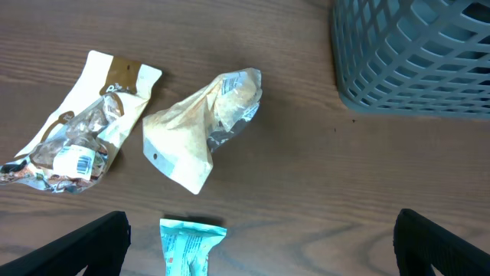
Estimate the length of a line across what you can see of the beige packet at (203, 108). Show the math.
Actual span ≈ 17.0 cm
Opposite edges: (160, 170), (230, 72)
Span in pixels = √((230 - 160)² + (170 - 72)²) = 120 px
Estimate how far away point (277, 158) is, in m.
0.377
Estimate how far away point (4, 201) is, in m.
0.324
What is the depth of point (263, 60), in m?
0.431
